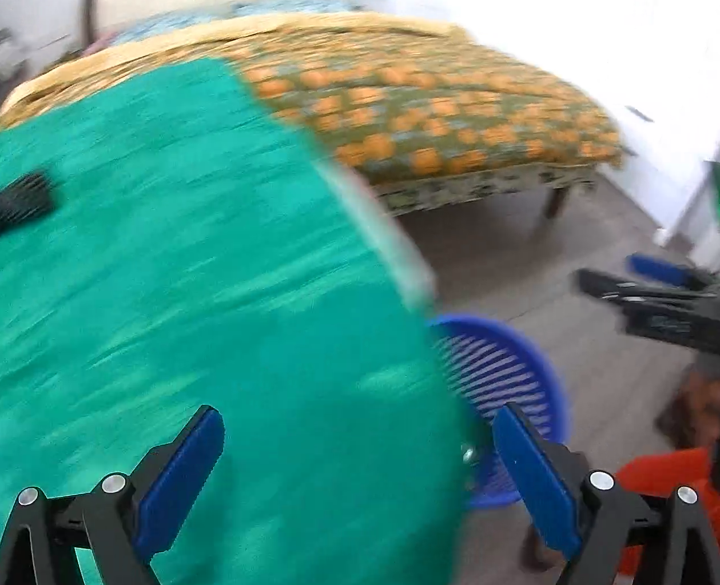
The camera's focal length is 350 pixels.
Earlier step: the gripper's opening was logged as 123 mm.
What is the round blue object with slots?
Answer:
A plastic basket
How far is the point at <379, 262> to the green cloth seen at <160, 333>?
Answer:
Approx. 11.6 centimeters
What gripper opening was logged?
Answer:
123 mm
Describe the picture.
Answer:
A slightly blurry view past two blue-padded gripper fingers shows a green-covered surface, a blue plastic basket on the floor and a bed with an orange and green patterned cover.
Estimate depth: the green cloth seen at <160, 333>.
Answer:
Approx. 14.7 centimeters
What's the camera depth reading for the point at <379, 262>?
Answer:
Approx. 18.4 centimeters
